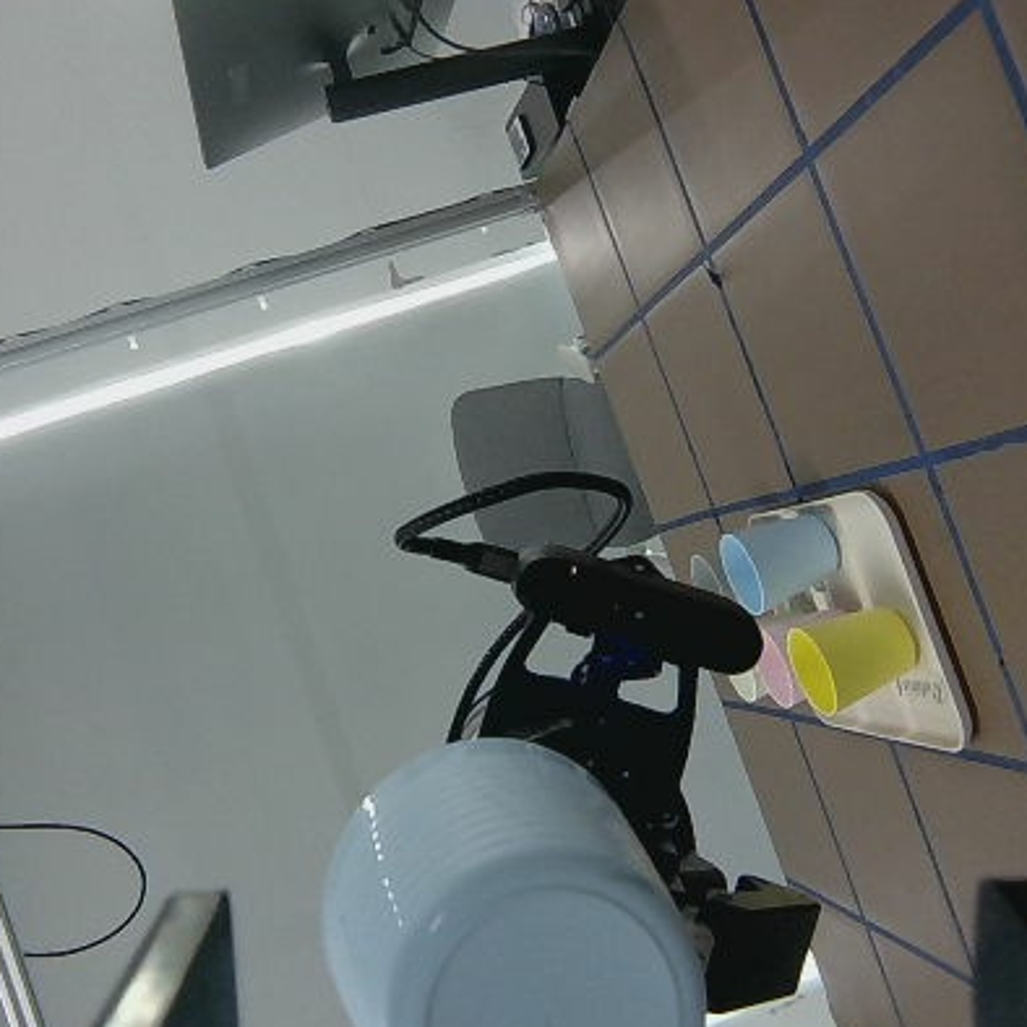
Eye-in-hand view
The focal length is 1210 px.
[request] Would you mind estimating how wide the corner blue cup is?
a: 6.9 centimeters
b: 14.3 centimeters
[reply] a
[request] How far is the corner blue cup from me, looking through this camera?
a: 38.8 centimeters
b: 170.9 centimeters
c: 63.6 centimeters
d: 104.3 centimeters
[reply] d
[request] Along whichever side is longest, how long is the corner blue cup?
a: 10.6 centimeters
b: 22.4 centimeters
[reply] a
